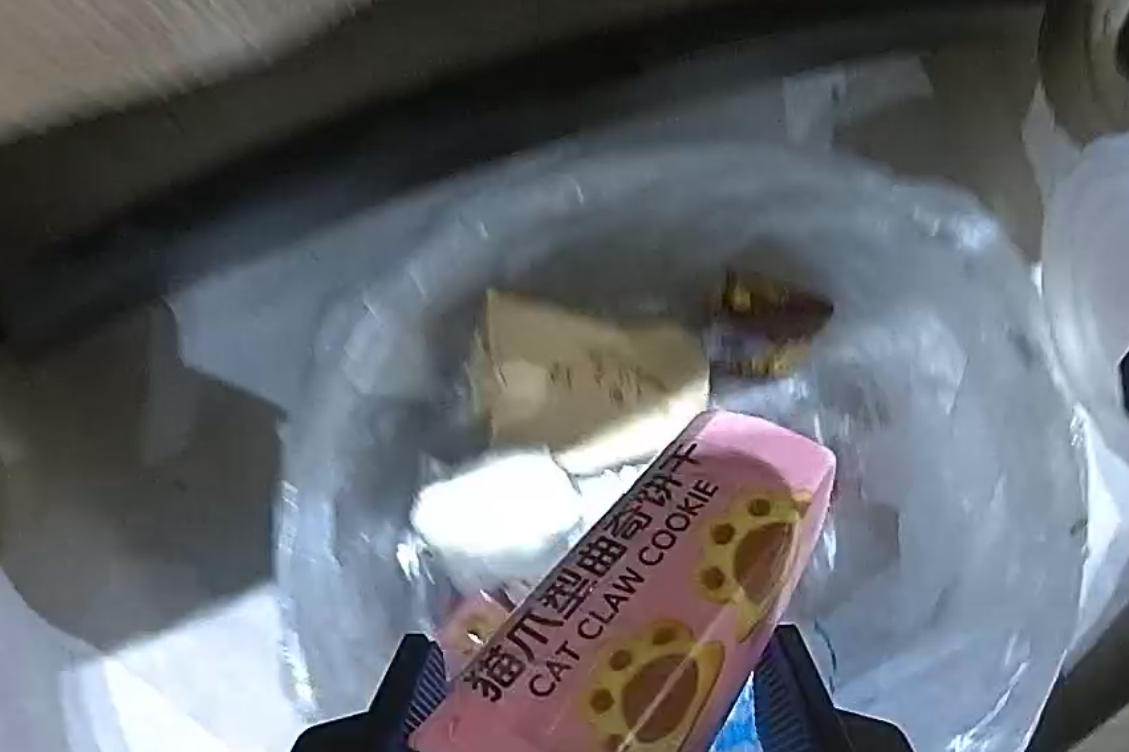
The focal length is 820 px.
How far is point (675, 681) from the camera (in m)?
0.095
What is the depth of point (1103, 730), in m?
0.326
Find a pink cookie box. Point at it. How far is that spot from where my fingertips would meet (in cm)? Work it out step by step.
Where the fingertips would meet: pixel (605, 668), depth ≈ 13.1 cm
Pink cookie box: pixel (588, 714), depth ≈ 9.2 cm
Ahead = object depth − fingertip depth = 9.2 − 13.1 = -3.9 cm
Right of the fingertips ≈ -0.2 cm
Down from the fingertips ≈ -0.5 cm
Straight-line distance = √(ahead² + right² + down²) = √((-3.9)² + (-0.2)² + (-0.5)²) = 3.9 cm
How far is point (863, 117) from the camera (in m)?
0.324
